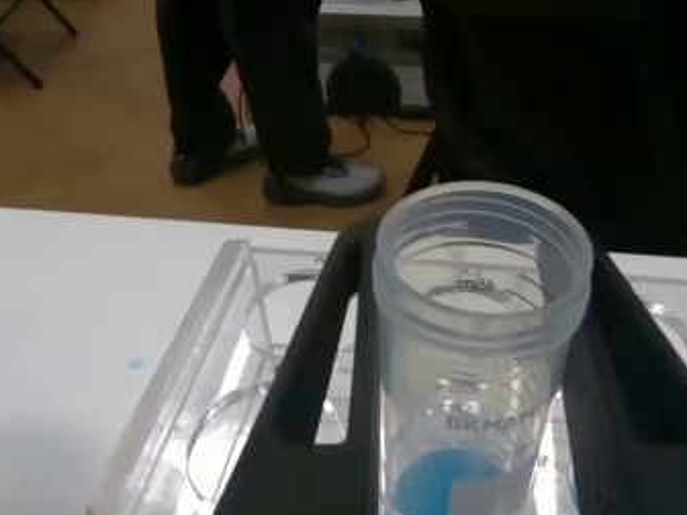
- closer one? the spot at pixel column 95, row 242 / the spot at pixel column 313, row 168
- the spot at pixel column 95, row 242
- Let me know the depth of the spot at pixel column 154, row 150. (in feet)
- 5.8 ft
- For this image, determine the depth of the spot at pixel column 115, row 170. (in feet)
- 5.5 ft
- How far would I have to move to get from the spot at pixel column 489, row 162 to the spot at pixel column 313, row 168 in a straight line (feet)?
- 2.8 ft
- Tell me which of the spot at pixel column 489, row 162 and the spot at pixel column 272, row 207 sits nearer to the lens.
- the spot at pixel column 489, row 162
- What's the range from the camera to the spot at pixel column 3, row 84 (feet)?
- 6.8 ft
